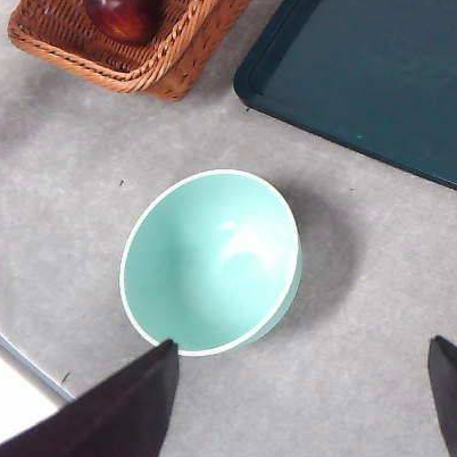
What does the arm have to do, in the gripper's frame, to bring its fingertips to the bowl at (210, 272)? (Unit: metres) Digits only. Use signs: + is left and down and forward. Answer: +0.067, +0.090, +0.233
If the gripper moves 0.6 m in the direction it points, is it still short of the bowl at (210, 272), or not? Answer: No.
